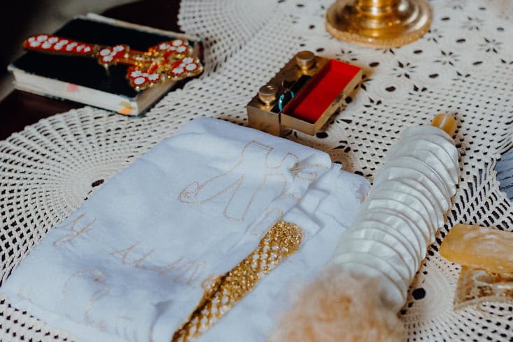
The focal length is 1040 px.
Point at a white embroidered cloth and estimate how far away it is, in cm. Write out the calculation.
Pixel: (187, 245)
Endpoints: (48, 322), (339, 166)
Apparent span = √((339 - 48)² + (322 - 166)²) = 330 px
True span ≈ 29.2 cm
Distance from the camera = focal length · true span / apparent span = 1040 · 29.2 / 330 = 92.0 cm
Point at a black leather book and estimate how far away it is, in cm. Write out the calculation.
Pixel: (89, 69)
Endpoints: (12, 73), (201, 56)
Apparent span = √((201 - 12)² + (73 - 56)²) = 190 px
True span ≈ 20.9 cm
Distance from the camera = focal length · true span / apparent span = 1040 · 20.9 / 190 = 114.4 cm
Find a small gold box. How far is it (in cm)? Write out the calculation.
Pixel: (302, 94)
Endpoints: (248, 123), (357, 66)
Apparent span = √((357 - 248)² + (123 - 66)²) = 123 px
True span ≈ 12.9 cm
Distance from the camera = focal length · true span / apparent span = 1040 · 12.9 / 123 = 109.1 cm
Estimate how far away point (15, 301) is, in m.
0.905
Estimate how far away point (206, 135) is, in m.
1.011
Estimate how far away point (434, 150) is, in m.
0.985
